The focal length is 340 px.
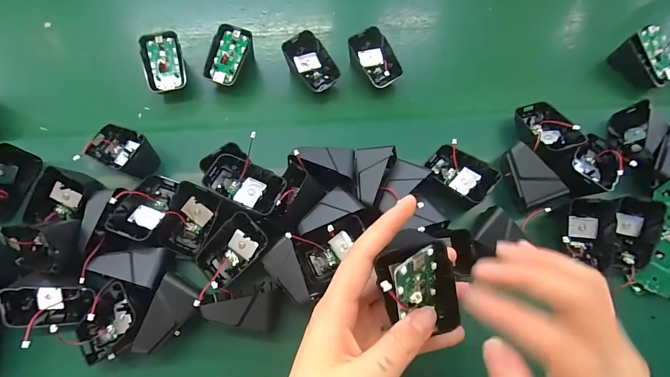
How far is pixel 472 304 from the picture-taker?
0.593ft

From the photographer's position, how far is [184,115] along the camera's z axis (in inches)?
15.45

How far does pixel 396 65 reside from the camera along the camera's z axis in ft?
1.33

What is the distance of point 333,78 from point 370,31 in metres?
0.07

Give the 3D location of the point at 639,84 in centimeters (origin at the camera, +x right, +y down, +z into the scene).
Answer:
(38.4, -13.1, 42.6)

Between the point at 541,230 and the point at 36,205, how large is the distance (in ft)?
1.68

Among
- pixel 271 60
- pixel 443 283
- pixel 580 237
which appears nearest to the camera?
pixel 443 283

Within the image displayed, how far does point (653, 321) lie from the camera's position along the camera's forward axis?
32.8 cm

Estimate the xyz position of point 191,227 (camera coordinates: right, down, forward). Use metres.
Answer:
(-0.142, 0.039, 0.335)

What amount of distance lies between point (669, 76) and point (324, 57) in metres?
0.41

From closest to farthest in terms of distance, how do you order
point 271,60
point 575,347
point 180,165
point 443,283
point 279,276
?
point 575,347
point 443,283
point 279,276
point 180,165
point 271,60

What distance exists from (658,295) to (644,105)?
0.20 m

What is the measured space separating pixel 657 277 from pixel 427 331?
0.943 ft

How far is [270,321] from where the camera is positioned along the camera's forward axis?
0.29 meters

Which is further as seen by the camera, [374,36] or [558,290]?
[374,36]

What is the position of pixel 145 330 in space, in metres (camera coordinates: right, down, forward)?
(-0.158, 0.118, 0.281)

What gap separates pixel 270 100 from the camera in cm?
41.8

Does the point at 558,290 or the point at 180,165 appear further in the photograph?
the point at 180,165

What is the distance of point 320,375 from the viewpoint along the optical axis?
0.18 m

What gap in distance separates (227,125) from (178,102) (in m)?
0.07

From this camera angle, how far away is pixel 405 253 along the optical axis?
19.7 cm

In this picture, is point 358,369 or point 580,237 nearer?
point 358,369

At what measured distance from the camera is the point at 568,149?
1.111 ft
